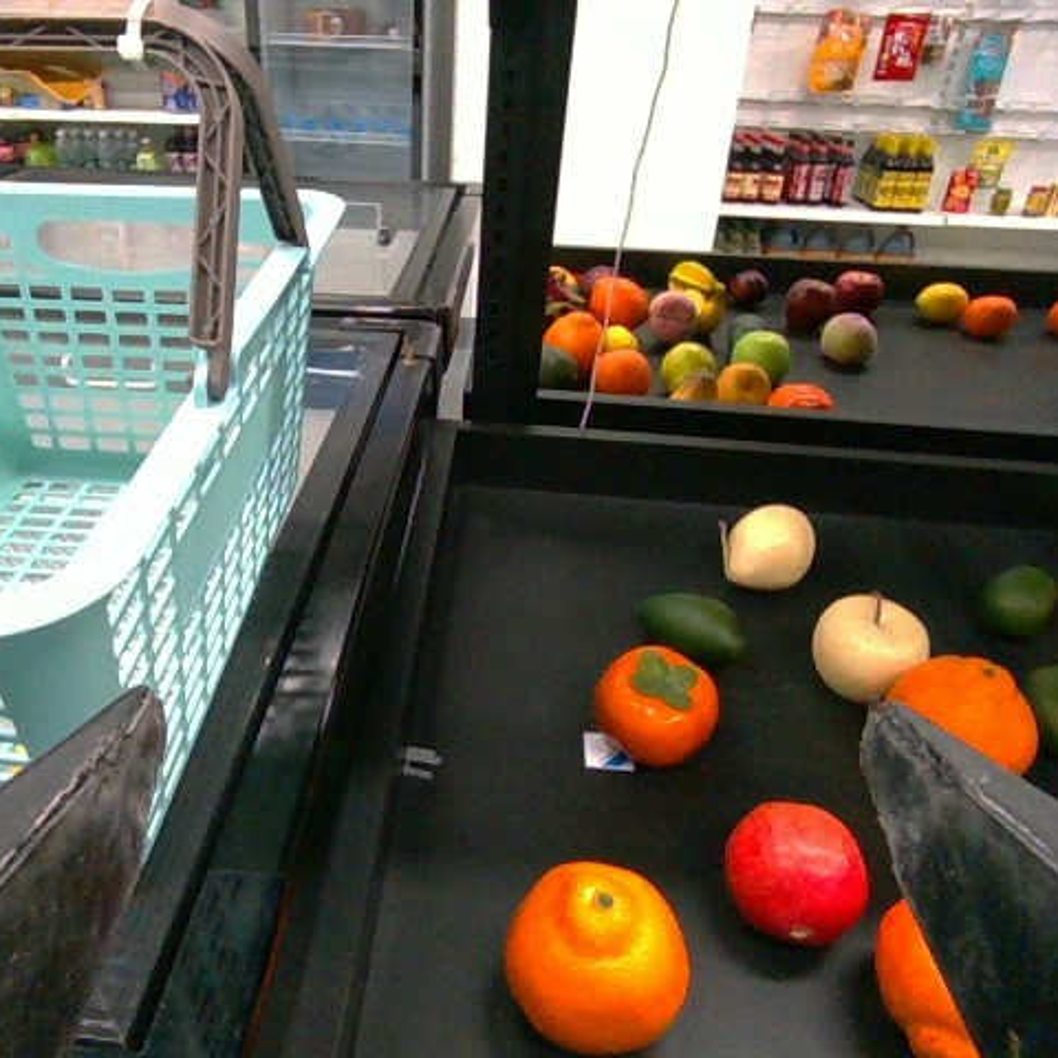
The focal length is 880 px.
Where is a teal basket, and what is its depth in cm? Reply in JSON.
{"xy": [3, 512], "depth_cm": 57.4}
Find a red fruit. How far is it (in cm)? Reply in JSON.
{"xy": [796, 871], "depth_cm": 49.8}
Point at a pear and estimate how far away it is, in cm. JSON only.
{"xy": [768, 552], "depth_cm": 79.6}
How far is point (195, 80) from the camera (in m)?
0.301
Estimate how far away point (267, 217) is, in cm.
41.5
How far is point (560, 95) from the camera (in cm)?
82.0
